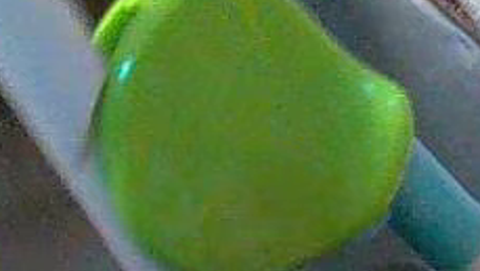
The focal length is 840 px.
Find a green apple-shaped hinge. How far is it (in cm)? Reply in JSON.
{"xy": [250, 116], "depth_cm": 6.7}
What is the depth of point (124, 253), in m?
0.072
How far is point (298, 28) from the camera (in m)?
0.067
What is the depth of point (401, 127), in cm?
7.0
